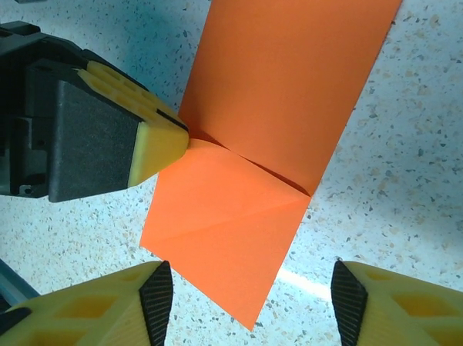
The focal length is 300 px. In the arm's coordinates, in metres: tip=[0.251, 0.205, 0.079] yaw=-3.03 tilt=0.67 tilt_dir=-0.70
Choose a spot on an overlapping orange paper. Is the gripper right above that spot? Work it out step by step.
Overlapping orange paper: at (290, 46)
Going straight down, the gripper lands at: (318, 232)
Gap right in the image ≈ -0.012 m
Gap up in the image ≈ 0.098 m
Image right, in the arm's axes = (cos(yaw), sin(yaw)) = (cos(-3.03), sin(-3.03)) = (-0.994, -0.111)
Image up, in the arm's axes = (-sin(yaw), cos(yaw)) = (0.111, -0.994)
Move = gap right · image right + gap up · image up = -0.012 · (-0.994, -0.111) + 0.098 · (0.111, -0.994) = (0.023, -0.096) m
Target = tip + move = (0.251, 0.205) + (0.023, -0.096) = (0.274, 0.109) m
Length of the move = √(0.023² + (-0.096)²) = 0.099 m
Lined up (within 0.02 m)? 0.099 ≥ 0.02, so no
